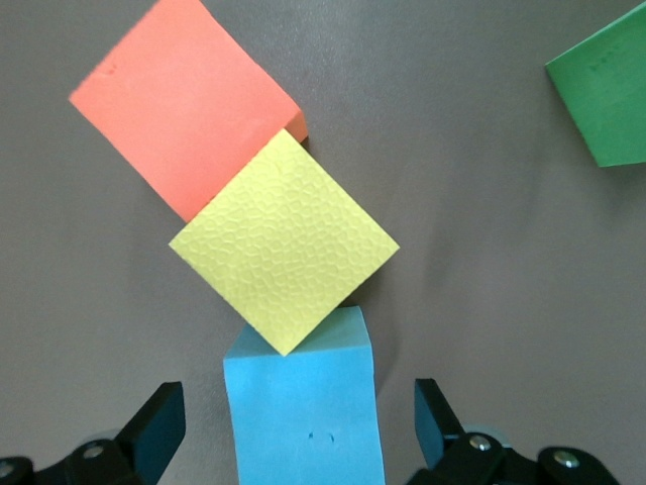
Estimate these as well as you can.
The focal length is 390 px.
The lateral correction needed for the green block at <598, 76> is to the right.
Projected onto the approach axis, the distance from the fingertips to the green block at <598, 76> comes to 2.0 centimeters.
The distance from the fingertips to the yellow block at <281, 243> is 6.3 centimeters.
